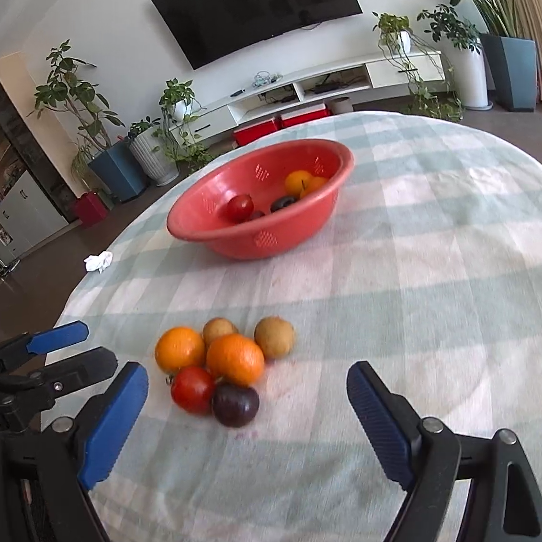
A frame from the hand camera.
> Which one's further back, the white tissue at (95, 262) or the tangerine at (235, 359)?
white tissue
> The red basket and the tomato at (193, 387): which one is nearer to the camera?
tomato
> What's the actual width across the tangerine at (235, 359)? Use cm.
3.7
